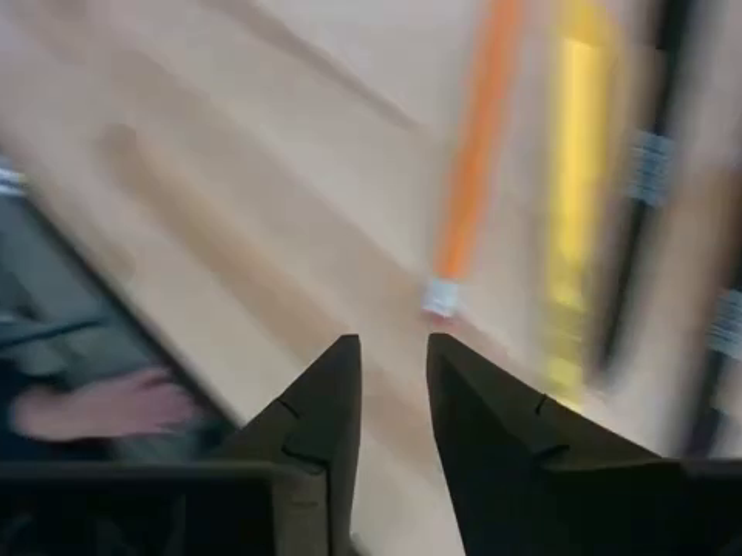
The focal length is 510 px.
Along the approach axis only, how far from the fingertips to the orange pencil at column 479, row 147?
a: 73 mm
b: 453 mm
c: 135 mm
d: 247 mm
a
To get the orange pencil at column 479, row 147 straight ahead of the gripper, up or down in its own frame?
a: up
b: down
a
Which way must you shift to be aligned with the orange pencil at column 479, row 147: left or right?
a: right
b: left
a
